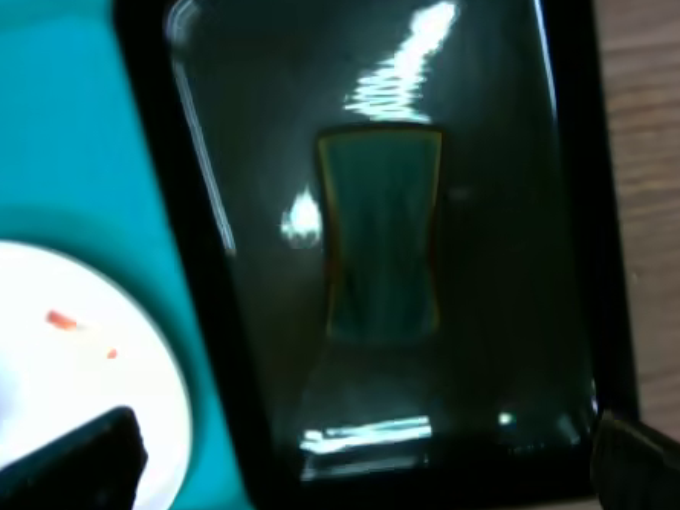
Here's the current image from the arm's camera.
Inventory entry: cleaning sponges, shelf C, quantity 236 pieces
Q: what's the real distance pixel 320,312 to pixel 239,219
I need it in centimetres. Return JSON.
A: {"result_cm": 6.2}
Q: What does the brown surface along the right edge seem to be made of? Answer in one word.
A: Wood
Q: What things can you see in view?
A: I can see a black tray holding a dark green, sponge-like object, a white plate with small reddish bits on it, a blue surface and a brown wood-grain surface.
Q: How far does the green rectangular sponge @ 378,234 lie from the point of view of this shot? I need it in centimetres. Return JSON.
A: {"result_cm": 23.9}
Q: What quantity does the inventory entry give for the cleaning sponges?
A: 236 pieces
Q: Which is further into the scene, pixel 301,464 or pixel 644,9? Return JSON.
A: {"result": "pixel 301,464"}
Q: how far pixel 301,464 from the green rectangular sponge @ 378,234
I need it in centimetres. Return JSON.
A: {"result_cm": 13.5}
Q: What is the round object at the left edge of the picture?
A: A white plate
